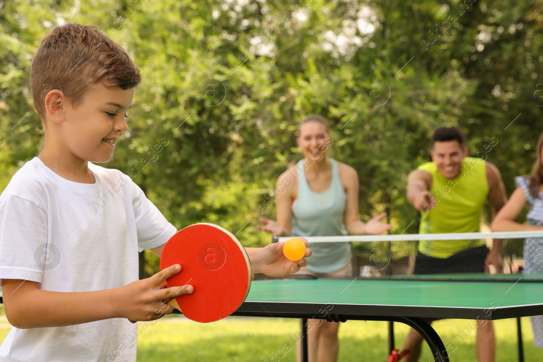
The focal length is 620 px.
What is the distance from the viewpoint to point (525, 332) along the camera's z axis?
9.29m

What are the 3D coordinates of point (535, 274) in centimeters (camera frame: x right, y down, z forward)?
(169, 60, 393)

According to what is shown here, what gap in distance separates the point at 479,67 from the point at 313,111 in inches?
148

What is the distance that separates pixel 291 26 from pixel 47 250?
37.9ft

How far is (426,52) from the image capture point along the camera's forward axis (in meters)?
12.3

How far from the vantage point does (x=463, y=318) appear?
1922 millimetres

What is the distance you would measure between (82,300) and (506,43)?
1238 centimetres

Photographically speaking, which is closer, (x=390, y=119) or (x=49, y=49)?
(x=49, y=49)

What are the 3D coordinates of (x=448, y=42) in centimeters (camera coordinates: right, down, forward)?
(353, -277, 1227)

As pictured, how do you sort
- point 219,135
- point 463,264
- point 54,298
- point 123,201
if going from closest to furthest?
1. point 54,298
2. point 123,201
3. point 463,264
4. point 219,135

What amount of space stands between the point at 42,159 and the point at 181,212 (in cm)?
1109

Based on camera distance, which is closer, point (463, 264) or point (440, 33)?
point (463, 264)

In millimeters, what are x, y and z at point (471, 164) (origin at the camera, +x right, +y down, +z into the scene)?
(1587, -127, 4885)

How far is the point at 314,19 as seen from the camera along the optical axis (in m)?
12.4

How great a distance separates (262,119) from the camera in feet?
40.7

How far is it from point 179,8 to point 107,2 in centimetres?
175

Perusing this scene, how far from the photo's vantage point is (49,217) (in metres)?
1.65

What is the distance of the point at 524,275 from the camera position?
401 cm

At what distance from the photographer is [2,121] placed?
14.2 m

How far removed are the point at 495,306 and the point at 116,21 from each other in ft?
41.3

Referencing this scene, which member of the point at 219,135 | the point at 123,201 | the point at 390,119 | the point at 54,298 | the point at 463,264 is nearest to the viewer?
the point at 54,298

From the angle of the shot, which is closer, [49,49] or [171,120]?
[49,49]

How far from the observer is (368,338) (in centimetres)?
850
